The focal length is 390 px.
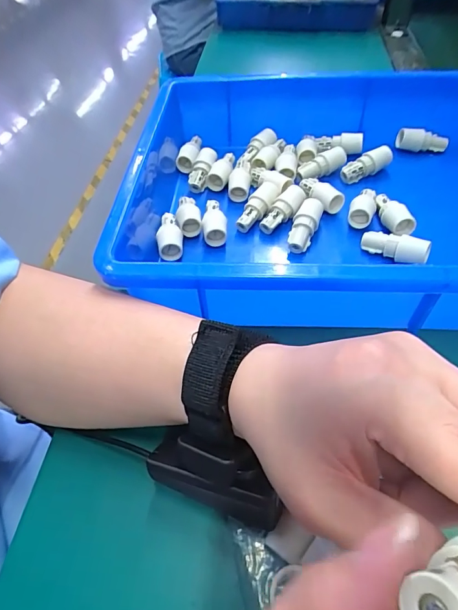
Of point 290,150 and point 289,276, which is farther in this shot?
point 290,150

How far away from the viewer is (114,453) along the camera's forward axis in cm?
25.0

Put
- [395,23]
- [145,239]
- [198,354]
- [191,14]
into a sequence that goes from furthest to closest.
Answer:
[191,14] > [395,23] > [145,239] > [198,354]

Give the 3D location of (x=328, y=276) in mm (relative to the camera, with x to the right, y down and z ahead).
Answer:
(58, -17, 231)

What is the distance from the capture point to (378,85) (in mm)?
406

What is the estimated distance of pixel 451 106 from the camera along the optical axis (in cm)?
42.4

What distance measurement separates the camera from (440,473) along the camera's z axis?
4.23 inches

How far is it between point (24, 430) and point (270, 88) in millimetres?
425

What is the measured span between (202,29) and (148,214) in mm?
936

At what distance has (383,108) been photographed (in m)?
0.435

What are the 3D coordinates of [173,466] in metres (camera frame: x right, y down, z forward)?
(-0.028, 0.083, 0.202)

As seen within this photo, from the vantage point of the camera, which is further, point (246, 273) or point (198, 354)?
point (246, 273)

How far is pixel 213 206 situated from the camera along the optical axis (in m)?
0.365

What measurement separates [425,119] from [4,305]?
1.499 ft

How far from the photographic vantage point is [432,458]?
10.8cm

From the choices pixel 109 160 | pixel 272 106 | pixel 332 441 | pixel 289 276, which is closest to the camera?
pixel 332 441

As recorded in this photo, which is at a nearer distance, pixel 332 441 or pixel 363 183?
pixel 332 441

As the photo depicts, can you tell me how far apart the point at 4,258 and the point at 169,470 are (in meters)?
0.187

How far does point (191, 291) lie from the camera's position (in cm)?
24.9

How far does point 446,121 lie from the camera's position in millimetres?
440

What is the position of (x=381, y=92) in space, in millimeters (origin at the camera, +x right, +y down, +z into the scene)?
(160, -223, 415)

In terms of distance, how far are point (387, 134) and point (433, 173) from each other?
83mm

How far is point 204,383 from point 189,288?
0.081 meters
